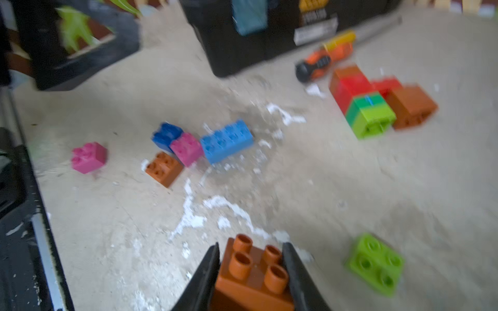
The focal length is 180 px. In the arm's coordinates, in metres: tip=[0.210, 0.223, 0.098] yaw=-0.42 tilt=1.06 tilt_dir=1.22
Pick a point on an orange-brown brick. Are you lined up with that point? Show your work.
Orange-brown brick: pixel (253, 277)
Going straight down, the gripper lands at: (248, 254)
Offset right in the picture ≈ 0.004 m
Offset up in the picture ≈ -0.010 m
Picture right, in the arm's axes = (cos(yaw), sin(yaw)) = (cos(-0.42), sin(-0.42)) = (0.913, -0.408)
Picture up, in the arm's axes = (-sin(yaw), cos(yaw)) = (0.408, 0.913)
Move = offset right × picture right + offset up × picture up = 0.004 × (0.913, -0.408) + (-0.010) × (0.408, 0.913) = (0.000, -0.011) m
New position = tip + move = (0.210, 0.223) + (0.000, -0.011) = (0.210, 0.212) m
Distance to move = √(0.000² + (-0.011)²) = 0.011 m
Lined up (within 0.02 m)? 0.011 < 0.02, so yes
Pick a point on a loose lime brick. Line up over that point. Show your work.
Loose lime brick: pixel (375, 263)
Going straight down, the gripper lands at: (248, 254)
Offset right in the picture ≈ 0.095 m
Offset up in the picture ≈ 0.000 m
Picture right, in the arm's axes = (cos(yaw), sin(yaw)) = (cos(-0.42), sin(-0.42)) = (0.913, -0.408)
Picture up, in the arm's axes = (-sin(yaw), cos(yaw)) = (0.408, 0.913)
Move = offset right × picture right + offset up × picture up = 0.095 × (0.913, -0.408) + 0.000 × (0.408, 0.913) = (0.087, -0.039) m
New position = tip + move = (0.210, 0.223) + (0.087, -0.039) = (0.297, 0.184) m
Distance to move = √(0.087² + (-0.039)²) = 0.095 m
Already lined up (within 0.02 m)? 0.095 ≥ 0.02, so no
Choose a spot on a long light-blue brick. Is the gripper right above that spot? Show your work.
Long light-blue brick: pixel (226, 143)
Going straight down, the gripper lands at: (248, 254)
Offset right in the picture ≈ -0.038 m
Offset up in the picture ≈ 0.124 m
Picture right, in the arm's axes = (cos(yaw), sin(yaw)) = (cos(-0.42), sin(-0.42)) = (0.913, -0.408)
Picture up, in the arm's axes = (-sin(yaw), cos(yaw)) = (0.408, 0.913)
Move = offset right × picture right + offset up × picture up = -0.038 × (0.913, -0.408) + 0.124 × (0.408, 0.913) = (0.016, 0.129) m
New position = tip + move = (0.210, 0.223) + (0.016, 0.129) = (0.226, 0.352) m
Distance to move = √(0.016² + 0.129²) = 0.130 m
Lined up (within 0.02 m)? 0.130 ≥ 0.02, so no
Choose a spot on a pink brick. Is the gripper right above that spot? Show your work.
Pink brick: pixel (185, 148)
Going straight down, the gripper lands at: (248, 254)
Offset right in the picture ≈ -0.094 m
Offset up in the picture ≈ 0.124 m
Picture right, in the arm's axes = (cos(yaw), sin(yaw)) = (cos(-0.42), sin(-0.42)) = (0.913, -0.408)
Picture up, in the arm's axes = (-sin(yaw), cos(yaw)) = (0.408, 0.913)
Move = offset right × picture right + offset up × picture up = -0.094 × (0.913, -0.408) + 0.124 × (0.408, 0.913) = (-0.035, 0.152) m
New position = tip + move = (0.210, 0.223) + (-0.035, 0.152) = (0.175, 0.375) m
Distance to move = √((-0.035)² + 0.152²) = 0.156 m
Lined up (within 0.02 m)? 0.156 ≥ 0.02, so no
